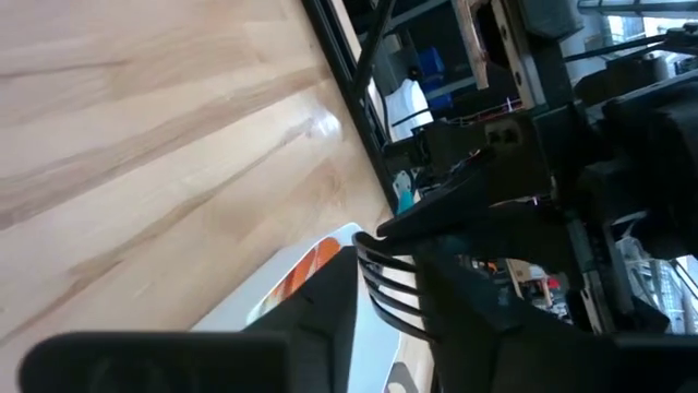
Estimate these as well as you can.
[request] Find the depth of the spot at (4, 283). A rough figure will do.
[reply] 0.17m or so.
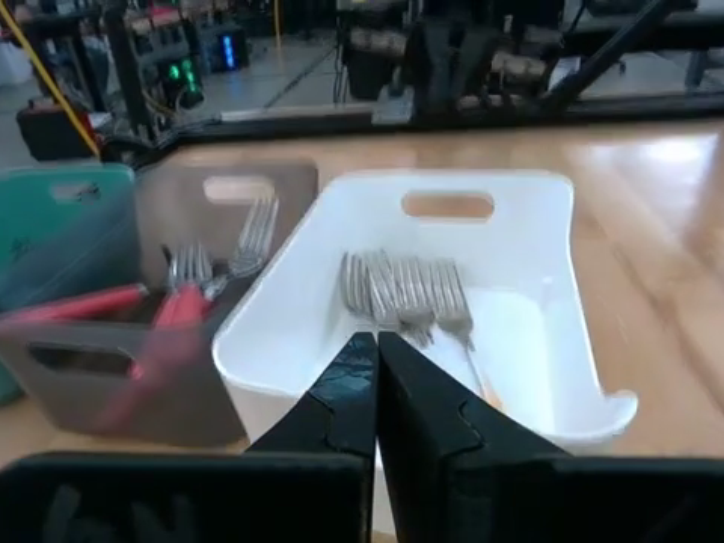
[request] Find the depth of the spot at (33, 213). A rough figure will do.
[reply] 0.40m or so.
